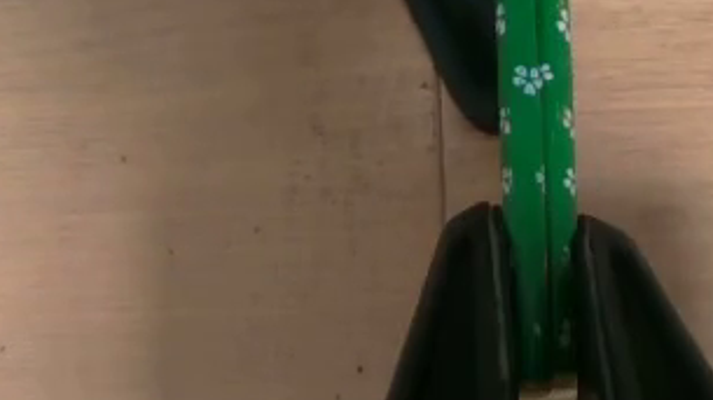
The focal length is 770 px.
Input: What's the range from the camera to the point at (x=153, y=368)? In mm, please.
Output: About 161 mm.
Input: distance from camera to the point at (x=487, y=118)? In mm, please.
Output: It's roughly 159 mm from the lens.
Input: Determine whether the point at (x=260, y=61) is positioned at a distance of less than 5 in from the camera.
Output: no
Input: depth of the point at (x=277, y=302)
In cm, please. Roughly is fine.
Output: Around 16 cm.
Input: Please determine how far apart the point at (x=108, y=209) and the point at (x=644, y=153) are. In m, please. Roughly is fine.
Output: It comes to 0.11 m.
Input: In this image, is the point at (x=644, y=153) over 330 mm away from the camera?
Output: no
